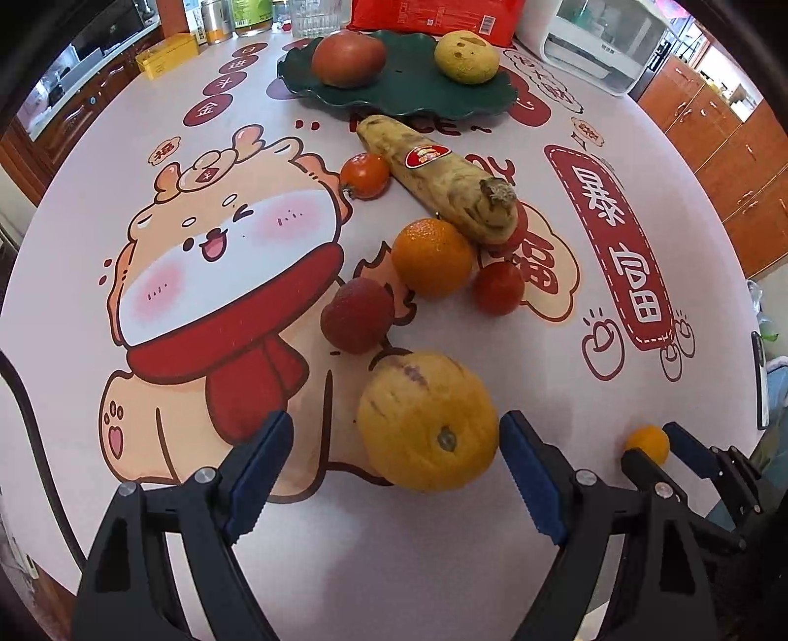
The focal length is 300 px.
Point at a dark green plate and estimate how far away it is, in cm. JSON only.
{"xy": [394, 95], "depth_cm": 20.9}
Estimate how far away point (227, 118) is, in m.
0.196
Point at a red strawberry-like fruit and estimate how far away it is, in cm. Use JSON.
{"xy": [356, 314], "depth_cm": 12.5}
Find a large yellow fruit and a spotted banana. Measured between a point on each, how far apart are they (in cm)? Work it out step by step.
Large yellow fruit: pixel (428, 420), depth ~ 9.0 cm
Spotted banana: pixel (443, 179), depth ~ 12.9 cm
Difference in the image plane ~ 10.0 cm
Depth difference = 12.9 - 9.0 = 3.9 cm
Distance = sqrt(difference in the image plane**2 + depth difference**2) = sqrt(10.0**2 + 3.9**2) = 10.7 cm
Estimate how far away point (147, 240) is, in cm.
15.3
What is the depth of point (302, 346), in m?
0.145
